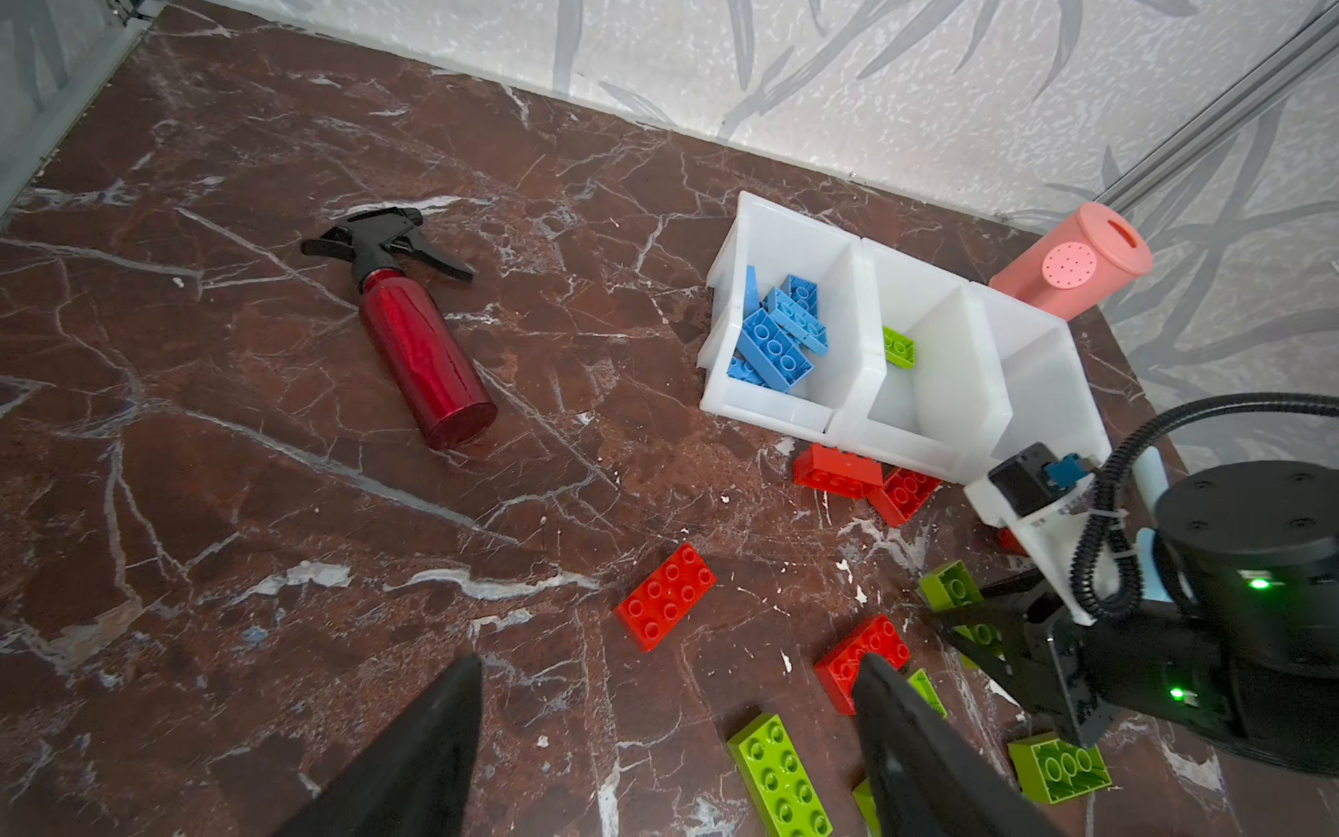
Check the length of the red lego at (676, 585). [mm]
~64 mm
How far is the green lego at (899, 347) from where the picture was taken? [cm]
~48 cm
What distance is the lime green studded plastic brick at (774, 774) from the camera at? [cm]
~27 cm
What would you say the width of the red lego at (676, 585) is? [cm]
~3 cm
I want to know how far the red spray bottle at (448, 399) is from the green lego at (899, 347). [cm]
~43 cm
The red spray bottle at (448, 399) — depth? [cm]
~29 cm
